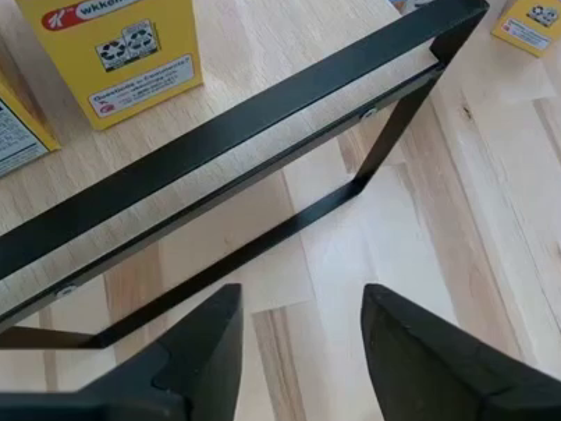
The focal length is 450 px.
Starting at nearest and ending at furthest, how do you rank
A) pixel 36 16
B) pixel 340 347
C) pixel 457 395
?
pixel 457 395, pixel 36 16, pixel 340 347

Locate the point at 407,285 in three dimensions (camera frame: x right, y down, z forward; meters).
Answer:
(0.085, 0.050, 0.307)

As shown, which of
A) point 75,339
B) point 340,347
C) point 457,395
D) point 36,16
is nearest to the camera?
point 457,395

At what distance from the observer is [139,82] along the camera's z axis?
0.148 meters

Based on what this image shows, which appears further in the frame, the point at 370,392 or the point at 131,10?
the point at 370,392

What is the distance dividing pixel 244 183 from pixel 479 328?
21.7cm

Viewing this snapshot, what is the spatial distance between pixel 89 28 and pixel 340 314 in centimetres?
23.3

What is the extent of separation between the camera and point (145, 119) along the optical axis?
163 mm

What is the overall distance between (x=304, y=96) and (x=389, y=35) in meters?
0.034

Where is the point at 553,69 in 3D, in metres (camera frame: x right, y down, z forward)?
(0.213, -0.110, 0.365)

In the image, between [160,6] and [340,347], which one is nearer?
[160,6]

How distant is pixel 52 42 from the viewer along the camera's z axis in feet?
0.367

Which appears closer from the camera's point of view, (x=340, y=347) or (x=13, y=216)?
(x=13, y=216)

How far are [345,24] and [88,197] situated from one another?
0.119 meters

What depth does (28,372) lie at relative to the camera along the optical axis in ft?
0.901

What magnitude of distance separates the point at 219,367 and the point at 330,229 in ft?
0.804

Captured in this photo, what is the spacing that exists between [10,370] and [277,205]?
0.203m

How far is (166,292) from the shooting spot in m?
0.293

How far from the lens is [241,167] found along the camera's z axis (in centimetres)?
15.5

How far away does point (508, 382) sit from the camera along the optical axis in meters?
0.062

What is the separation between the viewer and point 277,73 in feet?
0.564

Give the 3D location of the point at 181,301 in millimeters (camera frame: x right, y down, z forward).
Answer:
(-65, 60, 293)

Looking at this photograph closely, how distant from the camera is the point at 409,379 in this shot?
0.255 feet
